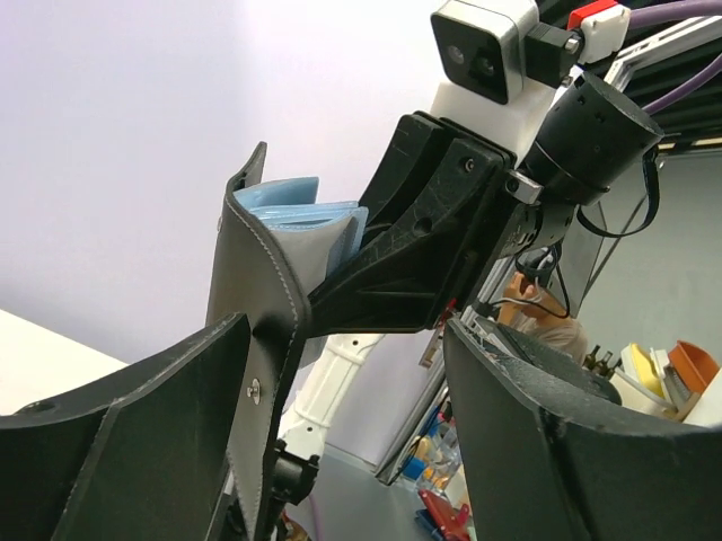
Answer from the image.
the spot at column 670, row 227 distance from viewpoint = 326.9 cm
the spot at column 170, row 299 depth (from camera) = 82.9 cm
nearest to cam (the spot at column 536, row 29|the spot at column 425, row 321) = the spot at column 536, row 29
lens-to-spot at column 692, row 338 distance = 263.9 cm
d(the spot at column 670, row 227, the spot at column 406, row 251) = 385.7 cm
